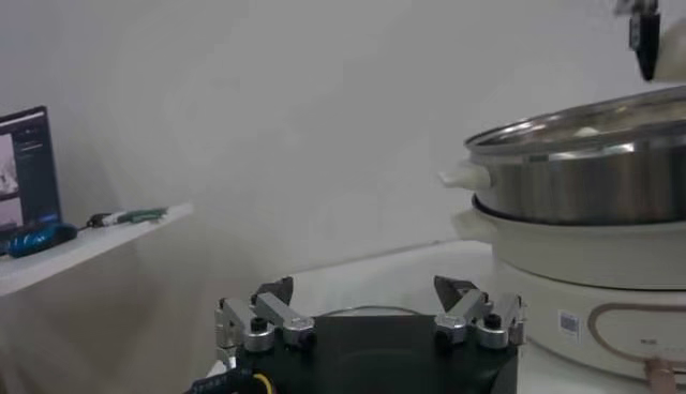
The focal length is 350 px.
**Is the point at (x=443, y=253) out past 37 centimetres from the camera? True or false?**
true

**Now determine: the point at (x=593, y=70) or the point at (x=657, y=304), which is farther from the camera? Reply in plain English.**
I think the point at (x=593, y=70).

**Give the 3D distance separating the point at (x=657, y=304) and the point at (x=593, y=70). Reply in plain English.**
Just about 52 centimetres.

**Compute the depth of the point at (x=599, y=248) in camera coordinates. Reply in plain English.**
Somewhere near 28 centimetres.

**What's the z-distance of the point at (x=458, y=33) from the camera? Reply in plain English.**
The point at (x=458, y=33) sits about 64 centimetres away.

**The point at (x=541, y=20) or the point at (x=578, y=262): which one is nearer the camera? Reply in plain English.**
Should be the point at (x=578, y=262).

